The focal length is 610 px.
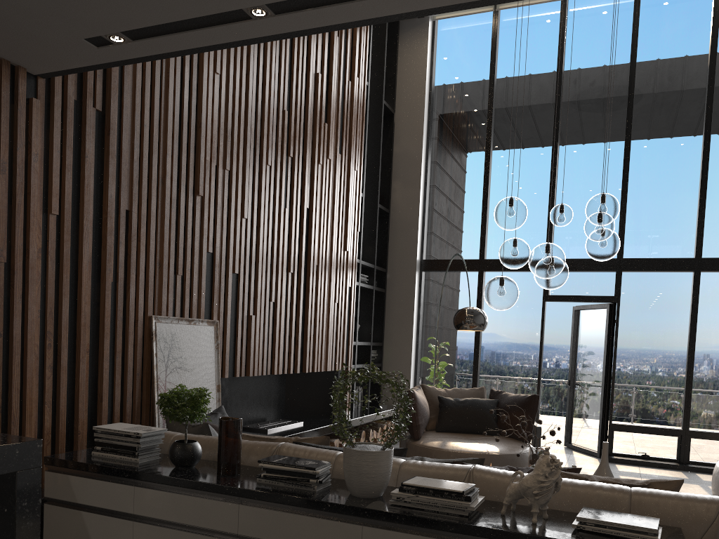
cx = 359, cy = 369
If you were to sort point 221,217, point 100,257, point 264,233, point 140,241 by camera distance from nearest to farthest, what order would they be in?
point 100,257 → point 140,241 → point 221,217 → point 264,233

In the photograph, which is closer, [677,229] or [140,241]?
[140,241]

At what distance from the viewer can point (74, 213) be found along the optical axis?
11.4 feet

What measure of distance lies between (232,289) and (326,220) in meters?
1.80

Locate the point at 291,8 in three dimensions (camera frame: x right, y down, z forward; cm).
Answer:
(-27, -143, 243)

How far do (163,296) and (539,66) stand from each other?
6.34 m

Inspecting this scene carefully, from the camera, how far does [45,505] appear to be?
3088 millimetres

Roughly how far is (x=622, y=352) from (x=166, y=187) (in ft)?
19.4

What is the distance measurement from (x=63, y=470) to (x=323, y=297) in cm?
377

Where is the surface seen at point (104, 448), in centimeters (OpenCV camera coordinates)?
(-129, 40, 311)

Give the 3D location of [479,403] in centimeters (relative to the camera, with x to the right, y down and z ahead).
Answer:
(129, 36, 659)

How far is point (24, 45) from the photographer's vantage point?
2.85 metres

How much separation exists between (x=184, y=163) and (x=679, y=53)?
252 inches

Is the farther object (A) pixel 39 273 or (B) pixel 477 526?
(A) pixel 39 273

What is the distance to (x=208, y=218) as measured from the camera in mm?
4580

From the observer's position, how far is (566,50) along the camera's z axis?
7.87 m

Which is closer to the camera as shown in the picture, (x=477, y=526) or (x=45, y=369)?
(x=477, y=526)

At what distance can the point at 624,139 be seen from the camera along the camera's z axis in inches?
300

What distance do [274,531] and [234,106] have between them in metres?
3.54

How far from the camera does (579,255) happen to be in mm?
7867

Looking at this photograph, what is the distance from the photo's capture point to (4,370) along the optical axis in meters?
3.13

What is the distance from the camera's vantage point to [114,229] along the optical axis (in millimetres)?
3750

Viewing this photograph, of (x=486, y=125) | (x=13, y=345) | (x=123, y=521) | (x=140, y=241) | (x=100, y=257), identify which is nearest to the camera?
(x=123, y=521)
